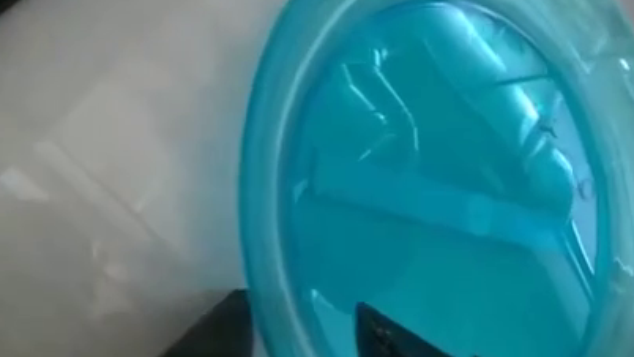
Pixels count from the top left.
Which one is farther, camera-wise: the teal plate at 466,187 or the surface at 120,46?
the teal plate at 466,187
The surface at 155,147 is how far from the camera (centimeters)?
approximately 9 centimeters
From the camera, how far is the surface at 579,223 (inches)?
approximately 7 inches
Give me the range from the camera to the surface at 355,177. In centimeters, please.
approximately 13 centimeters
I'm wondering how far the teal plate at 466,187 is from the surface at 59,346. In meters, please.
approximately 0.11 meters
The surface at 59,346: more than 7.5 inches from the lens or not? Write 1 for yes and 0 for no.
0
